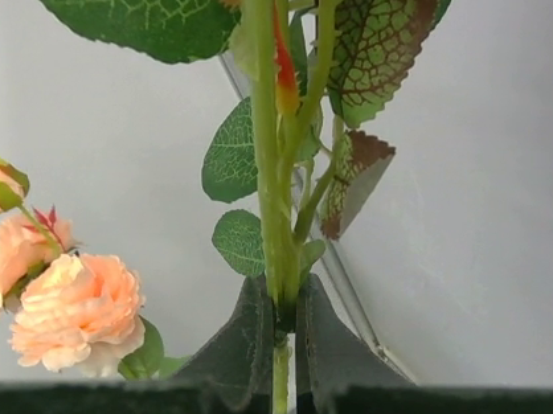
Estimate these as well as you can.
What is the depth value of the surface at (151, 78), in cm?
54.8 centimetres

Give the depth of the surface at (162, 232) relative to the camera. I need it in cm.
61.8 centimetres

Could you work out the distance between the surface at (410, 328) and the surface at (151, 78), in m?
0.437 metres

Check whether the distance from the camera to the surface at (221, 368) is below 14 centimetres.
Yep

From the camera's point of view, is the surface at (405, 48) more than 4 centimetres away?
Yep

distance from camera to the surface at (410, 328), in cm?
66.0 centimetres

